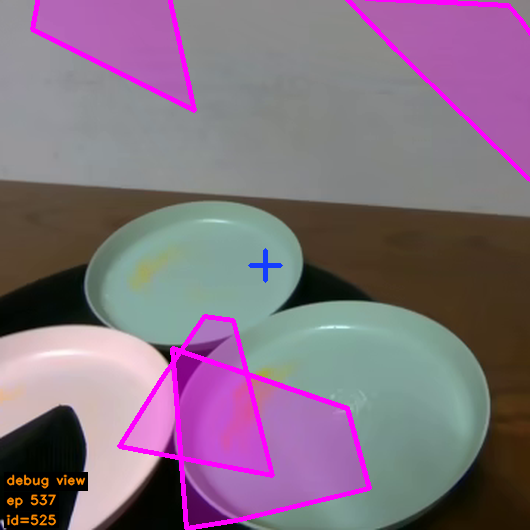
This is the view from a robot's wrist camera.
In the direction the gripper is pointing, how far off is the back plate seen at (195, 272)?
About 31.0 cm.
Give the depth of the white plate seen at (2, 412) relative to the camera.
About 30.4 cm.
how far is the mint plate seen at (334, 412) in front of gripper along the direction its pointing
About 16.3 cm.
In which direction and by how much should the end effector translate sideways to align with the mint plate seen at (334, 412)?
Right: 1.8 cm.
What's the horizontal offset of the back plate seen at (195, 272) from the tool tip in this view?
Left: 10.0 cm.
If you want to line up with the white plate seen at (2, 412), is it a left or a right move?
Left.
